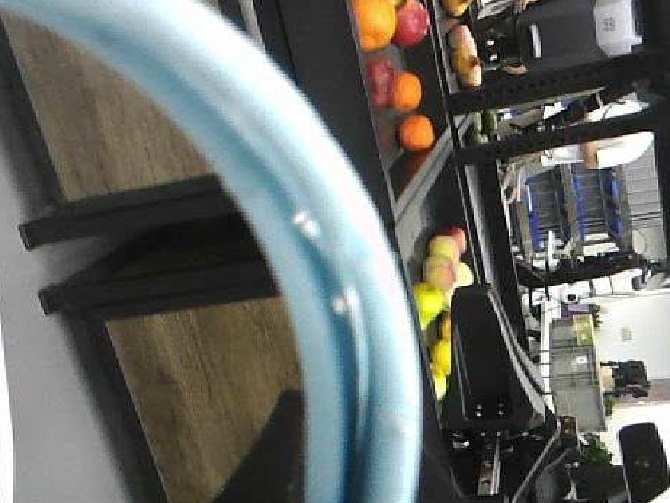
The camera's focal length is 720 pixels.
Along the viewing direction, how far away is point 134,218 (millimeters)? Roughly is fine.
~1274 millimetres.
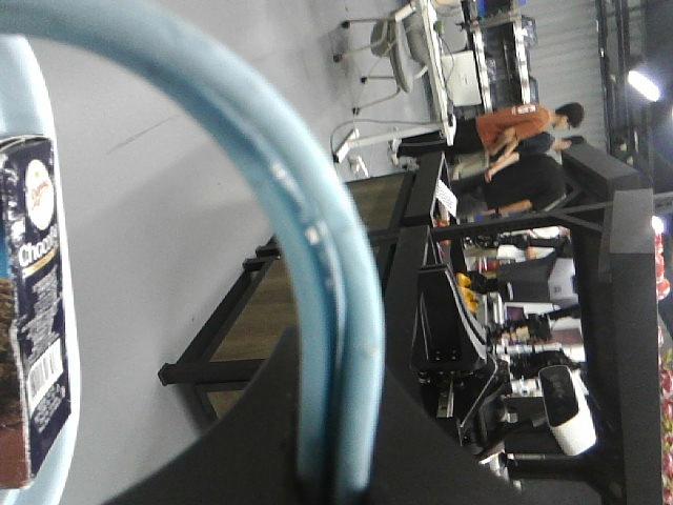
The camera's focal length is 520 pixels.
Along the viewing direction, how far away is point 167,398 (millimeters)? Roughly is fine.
~1493 millimetres.
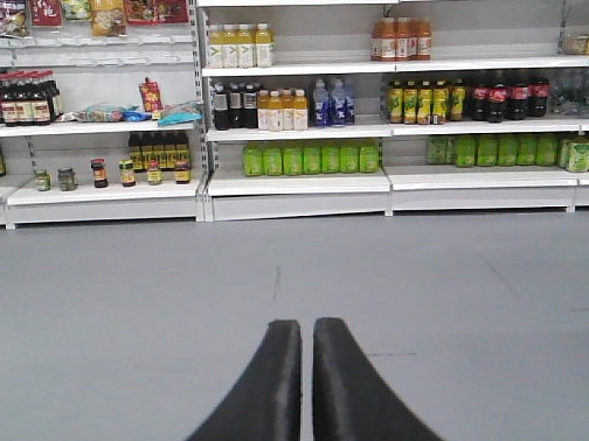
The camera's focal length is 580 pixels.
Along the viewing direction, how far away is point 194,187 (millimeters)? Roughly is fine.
~2805 millimetres.
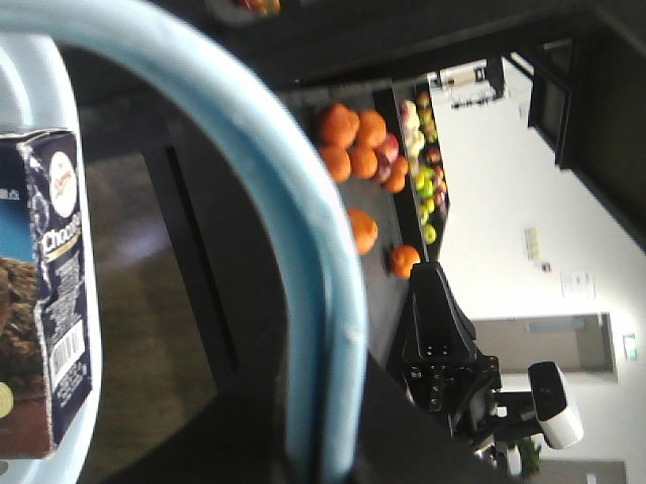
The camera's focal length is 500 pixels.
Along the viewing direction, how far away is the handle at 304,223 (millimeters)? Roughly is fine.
~73 millimetres.
